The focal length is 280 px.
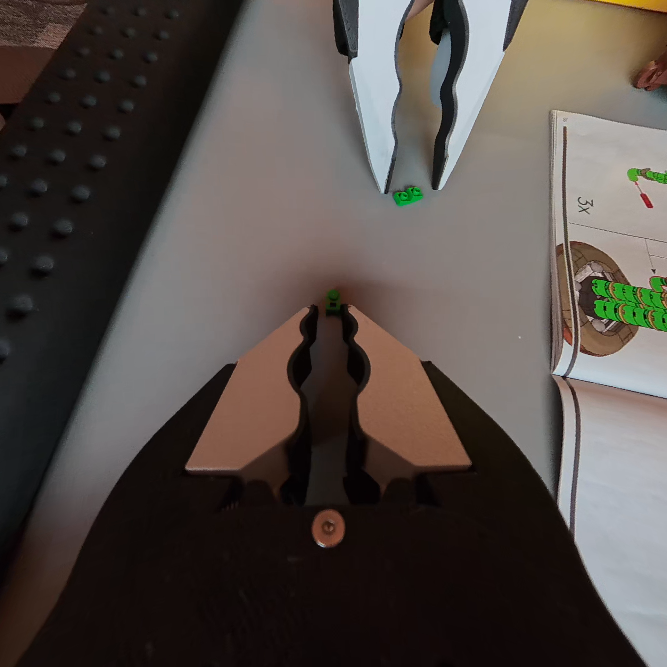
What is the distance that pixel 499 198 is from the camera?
0.594 feet

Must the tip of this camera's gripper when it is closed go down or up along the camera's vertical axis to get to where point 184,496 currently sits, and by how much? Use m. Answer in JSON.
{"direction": "down", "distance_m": 0.047}

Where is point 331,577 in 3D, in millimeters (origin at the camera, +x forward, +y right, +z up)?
(44, 0, -39)

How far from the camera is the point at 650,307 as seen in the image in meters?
0.155

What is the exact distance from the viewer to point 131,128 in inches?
6.41

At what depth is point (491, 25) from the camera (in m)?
0.132

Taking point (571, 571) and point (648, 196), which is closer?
point (571, 571)

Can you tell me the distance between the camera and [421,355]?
0.494 feet

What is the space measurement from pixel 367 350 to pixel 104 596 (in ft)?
0.272

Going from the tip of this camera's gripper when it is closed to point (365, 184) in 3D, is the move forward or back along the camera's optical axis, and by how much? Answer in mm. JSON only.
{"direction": "forward", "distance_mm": 29}

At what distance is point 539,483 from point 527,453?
0.096m

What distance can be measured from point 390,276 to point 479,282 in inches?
2.05

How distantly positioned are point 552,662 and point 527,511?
23mm

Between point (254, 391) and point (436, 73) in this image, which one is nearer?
point (254, 391)

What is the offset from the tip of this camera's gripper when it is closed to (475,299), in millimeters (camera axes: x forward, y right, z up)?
(7, 83, 6)

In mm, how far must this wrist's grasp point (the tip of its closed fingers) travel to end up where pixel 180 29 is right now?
220

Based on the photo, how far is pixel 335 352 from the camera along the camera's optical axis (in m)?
0.150

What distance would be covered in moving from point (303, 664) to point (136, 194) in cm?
20.3

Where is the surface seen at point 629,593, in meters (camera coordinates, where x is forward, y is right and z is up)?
(0.121, 0.128, -0.113)

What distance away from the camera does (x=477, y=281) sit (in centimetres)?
16.4

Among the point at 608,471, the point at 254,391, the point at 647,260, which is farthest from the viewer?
the point at 647,260

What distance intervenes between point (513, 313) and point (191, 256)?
0.188 m

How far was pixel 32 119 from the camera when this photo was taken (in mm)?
162

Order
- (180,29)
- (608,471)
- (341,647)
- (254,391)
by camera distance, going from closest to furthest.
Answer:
(341,647) < (254,391) < (608,471) < (180,29)

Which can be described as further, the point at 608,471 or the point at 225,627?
the point at 608,471

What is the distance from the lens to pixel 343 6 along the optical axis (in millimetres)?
125

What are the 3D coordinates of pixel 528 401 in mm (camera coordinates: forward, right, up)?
(145, 101, -35)
